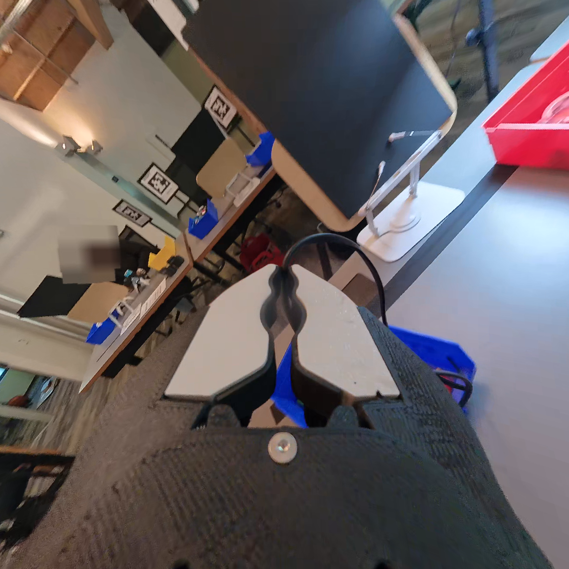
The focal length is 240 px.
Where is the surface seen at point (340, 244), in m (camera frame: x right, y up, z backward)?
(0.401, 0.281, -1.697)

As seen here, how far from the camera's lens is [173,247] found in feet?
6.49

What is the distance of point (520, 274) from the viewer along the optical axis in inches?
15.93

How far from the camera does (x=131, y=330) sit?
1.62m

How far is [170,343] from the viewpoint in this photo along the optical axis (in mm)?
79

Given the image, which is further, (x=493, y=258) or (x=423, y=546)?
(x=493, y=258)

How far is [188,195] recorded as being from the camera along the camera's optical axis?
2539mm

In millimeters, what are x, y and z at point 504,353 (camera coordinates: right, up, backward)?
(338, -105, -366)

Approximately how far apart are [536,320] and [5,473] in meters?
3.66

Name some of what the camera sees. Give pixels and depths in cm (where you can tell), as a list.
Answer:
- black cable (377, 277)
- blue bin (431, 351): 37.8 cm

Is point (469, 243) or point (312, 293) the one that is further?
point (469, 243)

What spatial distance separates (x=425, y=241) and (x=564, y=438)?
0.39m

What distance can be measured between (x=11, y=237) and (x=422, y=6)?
5.24 metres

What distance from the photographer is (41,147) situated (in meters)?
3.14

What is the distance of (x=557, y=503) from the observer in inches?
10.69

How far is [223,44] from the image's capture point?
0.41 meters

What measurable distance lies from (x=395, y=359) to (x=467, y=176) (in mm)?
695

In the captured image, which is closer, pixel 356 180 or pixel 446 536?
pixel 446 536
